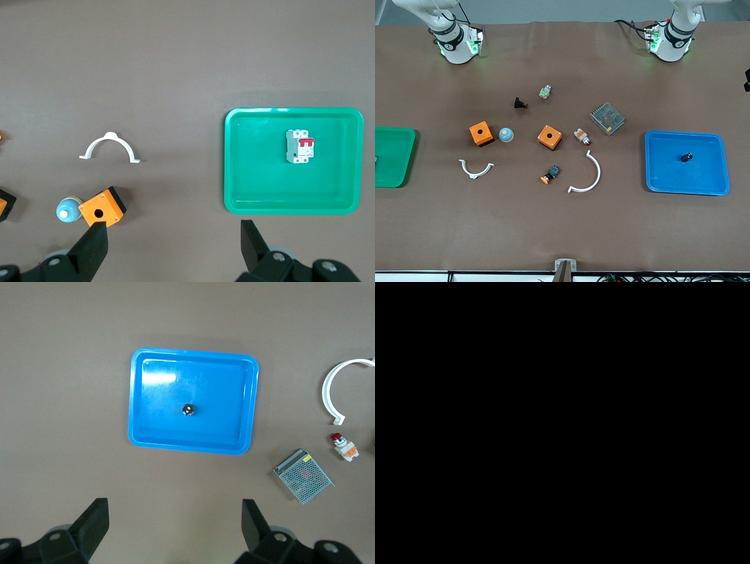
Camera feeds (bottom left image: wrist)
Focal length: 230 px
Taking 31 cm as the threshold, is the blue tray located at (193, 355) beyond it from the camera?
Yes.
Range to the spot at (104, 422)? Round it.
Approx. 65 cm.
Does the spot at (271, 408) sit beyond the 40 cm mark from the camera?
Yes.
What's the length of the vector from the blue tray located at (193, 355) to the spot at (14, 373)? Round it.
Approx. 51 cm.
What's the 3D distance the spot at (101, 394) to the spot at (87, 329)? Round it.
Approx. 18 cm.
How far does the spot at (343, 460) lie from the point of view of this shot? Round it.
Approx. 64 cm.
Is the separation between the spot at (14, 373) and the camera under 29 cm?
No.
